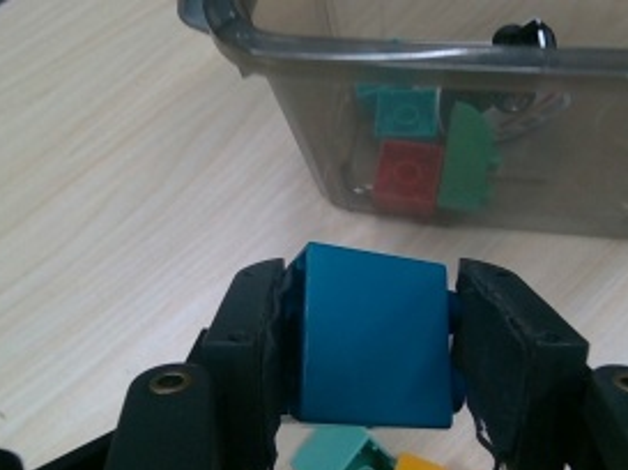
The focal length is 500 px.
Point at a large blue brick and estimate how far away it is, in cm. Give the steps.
Location: (371, 337)
Endpoints: (372, 426), (383, 253)
Apparent span = sqrt((383 - 372)**2 + (426 - 253)**2) = 173 px
True span ~ 3.4 cm
Distance = focal length * true span / apparent span = 500 * 3.4 / 173 = 9.8 cm
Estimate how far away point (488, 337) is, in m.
0.088
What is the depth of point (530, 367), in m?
0.074
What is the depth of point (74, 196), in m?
0.308
